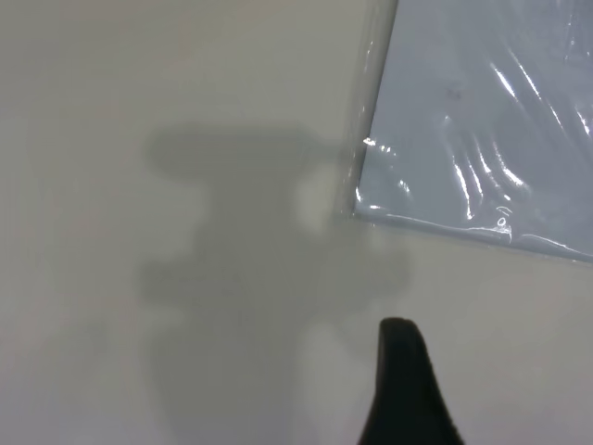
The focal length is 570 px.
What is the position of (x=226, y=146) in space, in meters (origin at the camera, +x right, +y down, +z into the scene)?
(-0.045, -0.049, 0.335)

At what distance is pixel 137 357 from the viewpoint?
33.9cm

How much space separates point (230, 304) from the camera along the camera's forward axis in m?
0.34

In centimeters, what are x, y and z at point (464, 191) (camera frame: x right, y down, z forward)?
(10.0, -2.3, 35.1)

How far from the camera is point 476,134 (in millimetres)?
349

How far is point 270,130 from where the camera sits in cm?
33.6

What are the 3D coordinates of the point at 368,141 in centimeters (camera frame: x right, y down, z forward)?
(4.0, -5.3, 34.3)

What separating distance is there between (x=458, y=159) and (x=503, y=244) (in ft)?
0.20

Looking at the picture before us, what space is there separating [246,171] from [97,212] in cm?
8.9

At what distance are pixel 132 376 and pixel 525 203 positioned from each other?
26.2 cm

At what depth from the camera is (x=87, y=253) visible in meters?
0.33

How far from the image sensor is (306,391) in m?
0.35

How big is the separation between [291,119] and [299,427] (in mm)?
189

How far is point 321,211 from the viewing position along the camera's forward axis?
0.34 metres

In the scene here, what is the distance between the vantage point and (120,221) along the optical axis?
33.2 cm

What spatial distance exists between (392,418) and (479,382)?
301 millimetres

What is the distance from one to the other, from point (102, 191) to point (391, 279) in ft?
0.59

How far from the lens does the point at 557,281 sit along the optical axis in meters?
0.36
